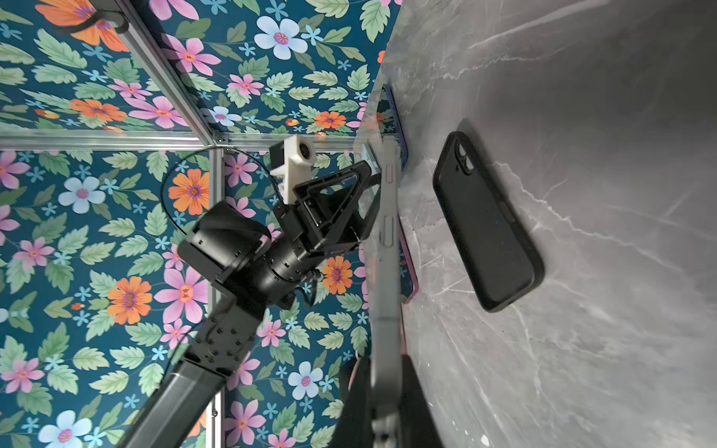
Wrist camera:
**Question:** what depth is pixel [690, 134] at
(Unit: cm)
**Answer:** around 9.3 cm

**Question:** In this image, which is closer: pixel [282, 33] or pixel [348, 138]?
**Answer:** pixel [282, 33]

**Question:** I'd like to know how much farther pixel [500, 121] is than pixel [598, 116] from where the camera is. (Unit: cm)
**Answer:** around 7.1 cm

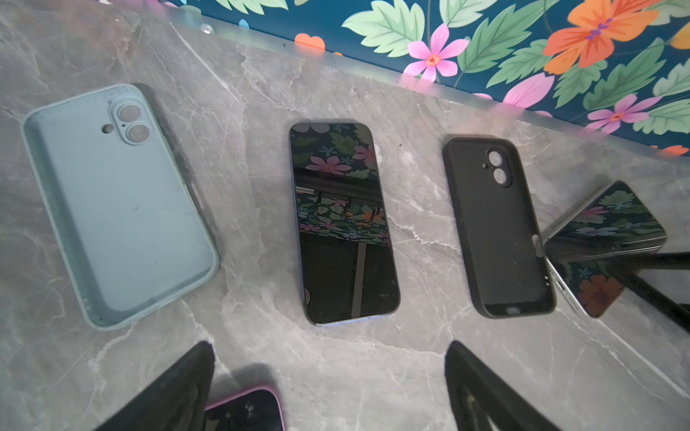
**Question:** what depth is pixel [610, 215] at
(Unit: cm)
**Answer:** around 24.1 cm

**Question:** In this image, which is closer: pixel [136, 311] or pixel [202, 147]?
**Answer:** pixel [136, 311]

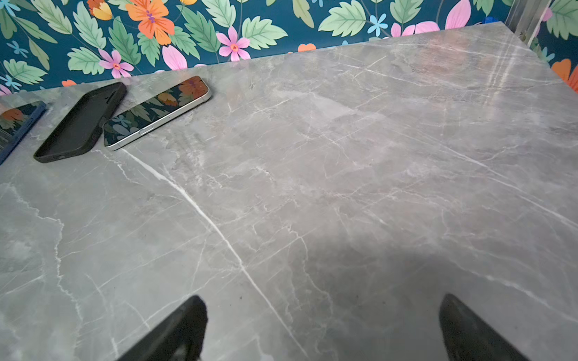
**Question:** what depth is pixel [324, 40] at
(Unit: cm)
**Answer:** around 36.7 cm

**Question:** In this image, which is closer: pixel [181, 243] or pixel [456, 290]?
**Answer:** pixel [456, 290]

